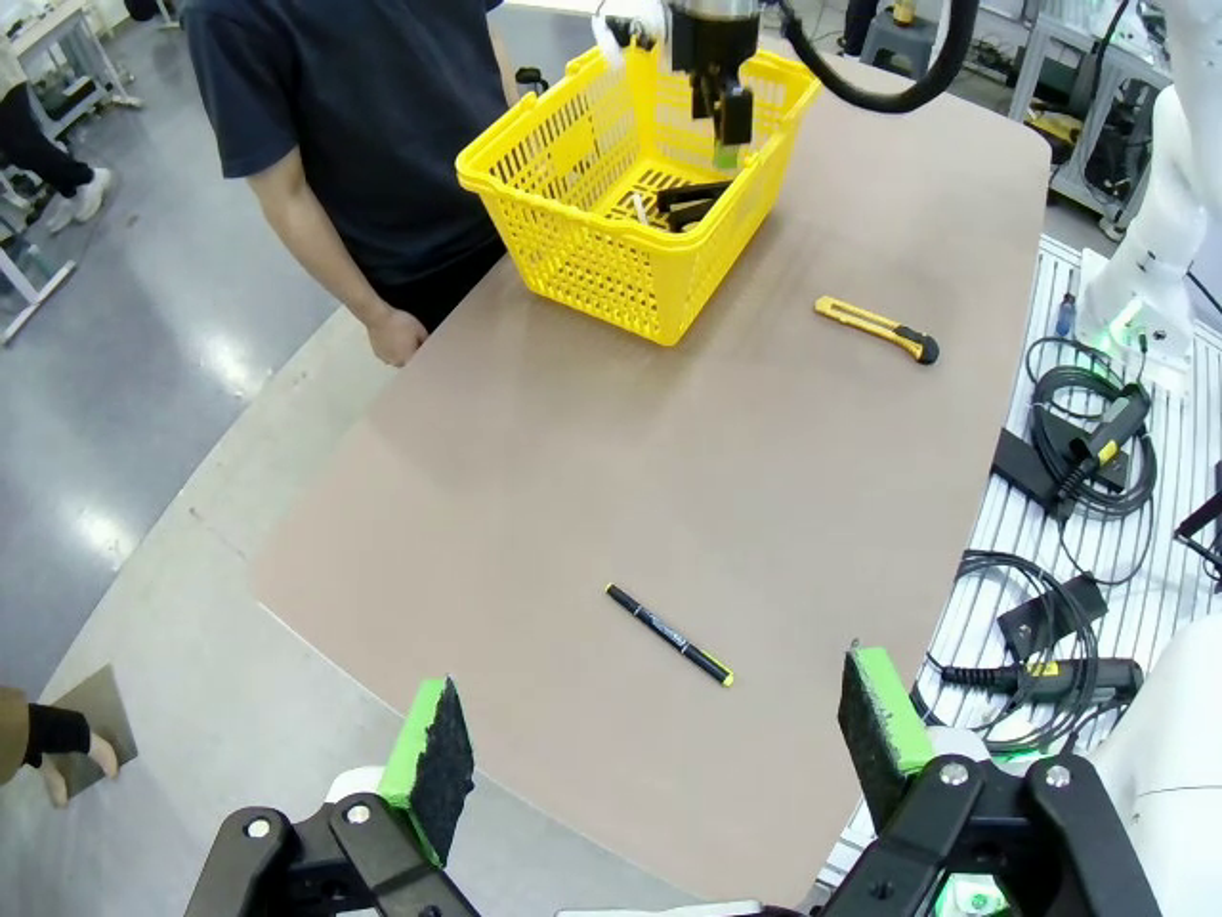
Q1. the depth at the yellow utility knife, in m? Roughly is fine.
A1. Approximately 0.68 metres.

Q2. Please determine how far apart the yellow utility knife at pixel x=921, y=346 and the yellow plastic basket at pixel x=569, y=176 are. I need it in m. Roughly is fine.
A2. Approximately 0.44 metres.

